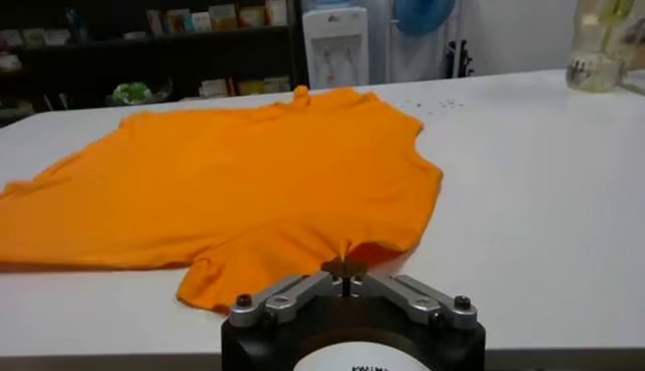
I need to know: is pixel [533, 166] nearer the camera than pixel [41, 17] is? yes
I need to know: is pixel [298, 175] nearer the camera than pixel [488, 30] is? yes
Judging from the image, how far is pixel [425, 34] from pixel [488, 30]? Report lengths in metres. approx 0.33 metres
